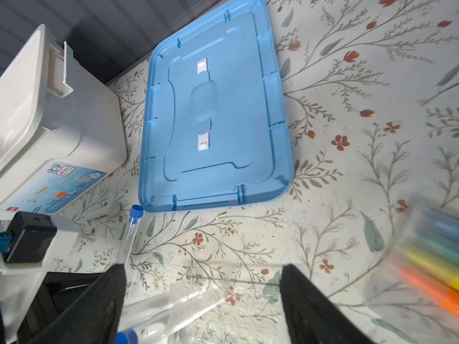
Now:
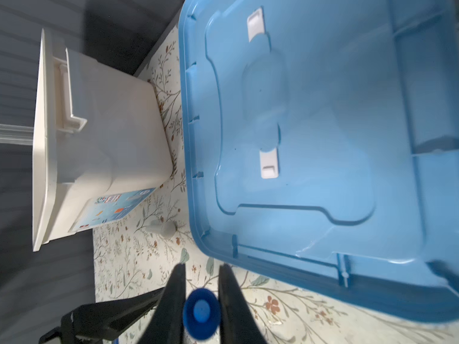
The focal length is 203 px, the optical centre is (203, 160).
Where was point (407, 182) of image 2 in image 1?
[267, 141]
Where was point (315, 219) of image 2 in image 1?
[227, 168]
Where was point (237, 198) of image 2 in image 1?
[179, 167]
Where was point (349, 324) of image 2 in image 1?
[242, 228]
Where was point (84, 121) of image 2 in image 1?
[70, 90]
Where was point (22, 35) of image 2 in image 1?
[4, 25]
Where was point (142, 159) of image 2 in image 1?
[104, 139]
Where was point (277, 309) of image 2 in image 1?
[201, 240]
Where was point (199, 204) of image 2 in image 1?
[148, 180]
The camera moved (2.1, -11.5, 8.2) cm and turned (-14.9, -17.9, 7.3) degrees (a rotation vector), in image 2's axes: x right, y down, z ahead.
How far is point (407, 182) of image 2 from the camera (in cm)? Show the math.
Same point in image 1: (267, 141)
Lens distortion: small
Corrected for the turn = (267, 141) rotated by (14.9, 17.9, -7.3) degrees = (348, 61)
Parallax in y = 61 − 182 = -121 px
Pixels from centre = 61 − 160 = -99 px
Depth = (focal length × move down − pixels from centre × move ahead) / parallax = (203 × (-11.5) − (-99) × 8.2) / (-121) = (-2334.5 − (-811.8)) / (-121) = -1522.7 / (-121) = 12.6 cm
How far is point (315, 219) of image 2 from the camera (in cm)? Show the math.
Same point in image 1: (227, 168)
Lens distortion: small
Corrected for the turn = (227, 168) rotated by (14.9, 17.9, -7.3) degrees = (295, 104)
Parallax in y = 104 − 219 = -115 px
Pixels from centre = 104 − 160 = -56 px
Depth = (focal length × move down − pixels from centre × move ahead) / parallax = (203 × (-11.5) − (-56) × 8.2) / (-115) = (-2334.5 − (-459.2)) / (-115) = -1875.3 / (-115) = 16.3 cm
